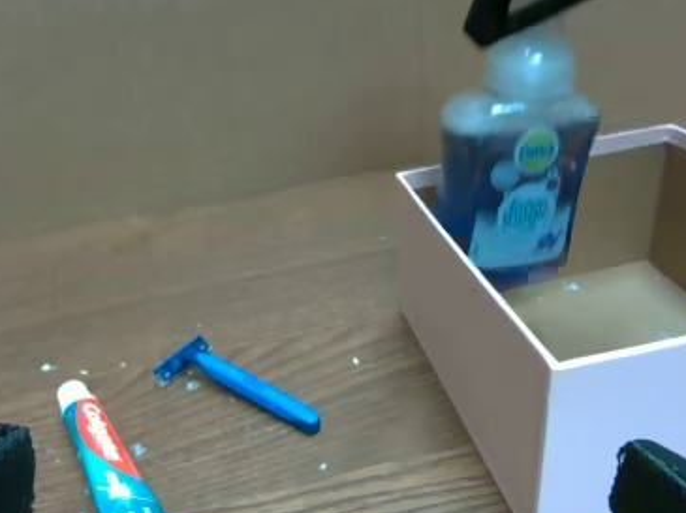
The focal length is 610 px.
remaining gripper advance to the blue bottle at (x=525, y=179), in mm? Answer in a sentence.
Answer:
Projected onto the approach axis, the distance from the fingertips to the blue bottle at (x=525, y=179) comes to 220 millimeters.
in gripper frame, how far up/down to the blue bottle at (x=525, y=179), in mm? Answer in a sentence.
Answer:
The up/down move of the end effector in its own frame that lines it up with the blue bottle at (x=525, y=179) is 33 millimeters down.
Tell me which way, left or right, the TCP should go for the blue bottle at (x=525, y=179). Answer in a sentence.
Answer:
From the hand's current position, the blue bottle at (x=525, y=179) is to the right.
